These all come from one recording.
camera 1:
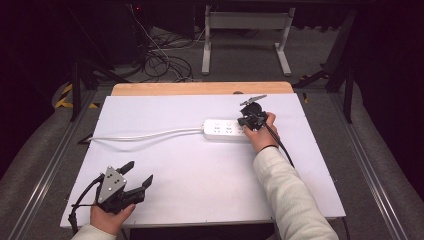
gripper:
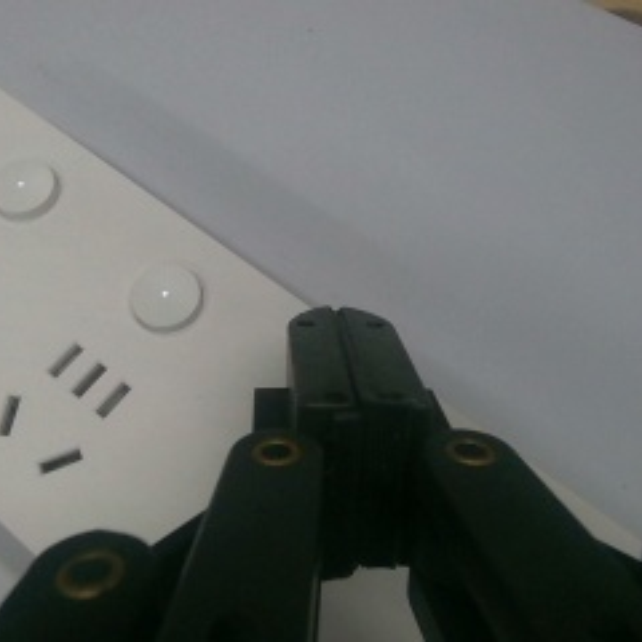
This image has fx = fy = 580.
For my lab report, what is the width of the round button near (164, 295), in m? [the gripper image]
0.014

